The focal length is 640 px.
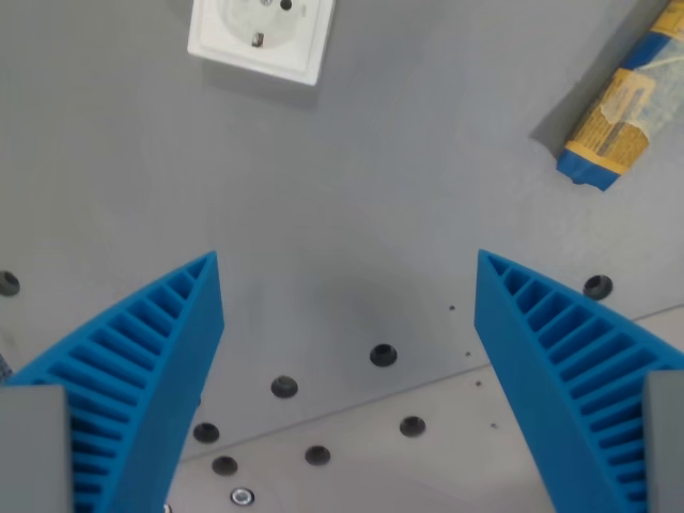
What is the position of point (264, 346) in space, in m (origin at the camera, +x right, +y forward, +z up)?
(-0.053, 0.422, -0.055)

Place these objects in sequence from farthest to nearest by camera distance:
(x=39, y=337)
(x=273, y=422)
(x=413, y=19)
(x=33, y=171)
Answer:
(x=273, y=422) > (x=39, y=337) > (x=33, y=171) > (x=413, y=19)

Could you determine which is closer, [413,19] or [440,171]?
[413,19]

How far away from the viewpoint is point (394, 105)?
35.8cm

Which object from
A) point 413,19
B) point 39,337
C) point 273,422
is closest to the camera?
point 413,19

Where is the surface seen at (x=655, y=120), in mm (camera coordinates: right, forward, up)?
(159, 335, 73)

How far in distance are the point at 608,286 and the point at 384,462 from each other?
194mm

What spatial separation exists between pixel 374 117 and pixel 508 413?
0.735 feet

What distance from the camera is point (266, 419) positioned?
446 millimetres

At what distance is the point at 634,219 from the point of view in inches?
15.28

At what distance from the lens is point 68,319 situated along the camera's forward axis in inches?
16.19

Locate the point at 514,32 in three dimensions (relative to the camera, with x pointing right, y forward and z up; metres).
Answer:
(0.089, 0.343, 0.121)

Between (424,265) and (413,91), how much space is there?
106 mm

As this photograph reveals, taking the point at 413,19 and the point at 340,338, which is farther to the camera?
the point at 340,338

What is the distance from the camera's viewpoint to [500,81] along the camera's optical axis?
35.4 cm

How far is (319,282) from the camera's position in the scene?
1.325 ft

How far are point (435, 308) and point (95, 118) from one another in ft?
0.754

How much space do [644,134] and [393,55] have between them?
0.137 meters

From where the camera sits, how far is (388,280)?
15.89 inches

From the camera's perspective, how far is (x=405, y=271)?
0.401 meters

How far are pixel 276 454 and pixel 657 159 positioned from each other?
0.311 meters

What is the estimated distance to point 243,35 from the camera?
11.81 inches
